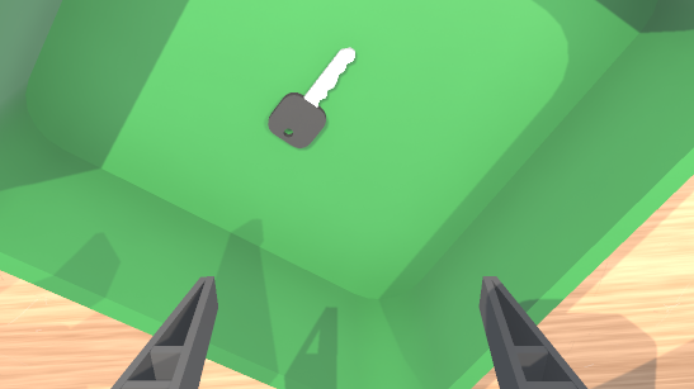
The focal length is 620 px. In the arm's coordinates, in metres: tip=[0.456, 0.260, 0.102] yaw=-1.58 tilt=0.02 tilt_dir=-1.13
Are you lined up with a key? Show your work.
Key: at (306, 107)
Where the gripper would land: (342, 114)
Offset right in the picture ≈ -0.014 m
Offset up in the picture ≈ 0.005 m
Picture right, in the arm's axes = (cos(yaw), sin(yaw)) = (cos(-1.58), sin(-1.58)) = (-0.009, -1.000)
Picture up, in the arm's axes = (-sin(yaw), cos(yaw)) = (1.000, -0.009)
Move = offset right × picture right + offset up × picture up = -0.014 × (-0.009, -1.000) + 0.005 × (1.000, -0.009) = (0.005, 0.014) m
Goal = tip + move = (0.456, 0.260) + (0.005, 0.014) = (0.461, 0.274) m
Length of the move = √(0.005² + 0.014²) = 0.015 m
Lined up (within 0.02 m)? 0.015 < 0.02, so yes
